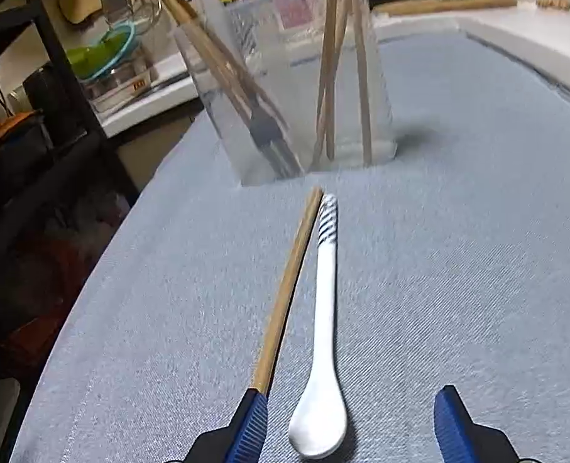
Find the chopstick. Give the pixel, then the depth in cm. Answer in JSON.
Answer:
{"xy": [287, 294], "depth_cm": 20.8}

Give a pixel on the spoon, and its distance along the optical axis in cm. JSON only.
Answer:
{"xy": [322, 332], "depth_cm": 17.4}

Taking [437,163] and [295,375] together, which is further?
[437,163]

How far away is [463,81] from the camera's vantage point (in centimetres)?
39.5

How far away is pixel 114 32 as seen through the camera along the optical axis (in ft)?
3.459

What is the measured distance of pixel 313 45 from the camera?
0.850ft

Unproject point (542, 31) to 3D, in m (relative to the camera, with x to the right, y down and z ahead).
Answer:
(0.319, -0.291, 0.381)

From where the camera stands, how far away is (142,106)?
0.814 metres

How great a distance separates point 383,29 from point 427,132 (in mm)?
476

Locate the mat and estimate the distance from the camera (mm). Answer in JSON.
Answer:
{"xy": [538, 269], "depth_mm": 161}

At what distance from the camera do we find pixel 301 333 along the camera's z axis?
0.605 feet

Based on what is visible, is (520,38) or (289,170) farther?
(520,38)

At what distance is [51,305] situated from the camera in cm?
70.7

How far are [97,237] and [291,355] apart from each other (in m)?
0.897

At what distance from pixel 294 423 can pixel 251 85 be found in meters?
0.246

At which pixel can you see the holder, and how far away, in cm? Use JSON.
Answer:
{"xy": [287, 100], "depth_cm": 29.1}

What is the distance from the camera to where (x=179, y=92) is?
31.06 inches

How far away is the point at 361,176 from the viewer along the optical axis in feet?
0.944

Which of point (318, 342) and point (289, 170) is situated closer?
point (318, 342)

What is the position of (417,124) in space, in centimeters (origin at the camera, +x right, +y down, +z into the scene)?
(11.8, -10.3, 33.5)

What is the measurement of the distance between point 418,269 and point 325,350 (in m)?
0.067
